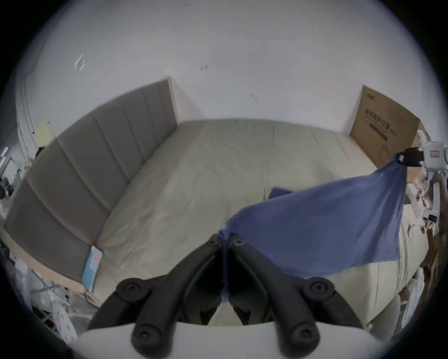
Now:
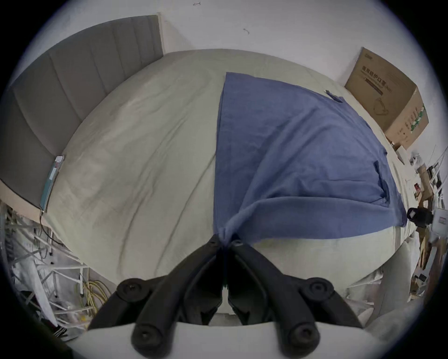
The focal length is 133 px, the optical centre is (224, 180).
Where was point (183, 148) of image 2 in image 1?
hidden
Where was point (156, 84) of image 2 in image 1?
[176, 193]
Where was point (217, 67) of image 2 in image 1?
[230, 169]
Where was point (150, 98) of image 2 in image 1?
[176, 219]
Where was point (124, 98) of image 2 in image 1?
[149, 206]
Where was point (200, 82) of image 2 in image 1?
[217, 200]
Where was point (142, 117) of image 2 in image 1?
[174, 246]
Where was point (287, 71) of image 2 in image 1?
[295, 153]
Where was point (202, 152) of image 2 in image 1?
hidden
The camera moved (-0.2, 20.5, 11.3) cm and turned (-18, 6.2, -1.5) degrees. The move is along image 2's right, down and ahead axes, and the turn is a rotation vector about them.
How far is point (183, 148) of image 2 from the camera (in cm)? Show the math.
Match in image 1: hidden, so can't triangulate
Depth by eye ≈ 18.9 cm
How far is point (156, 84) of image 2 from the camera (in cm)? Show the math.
Match in image 1: (176, 193)
Lens distortion: too large to triangulate
Depth by eye ≈ 30.9 cm
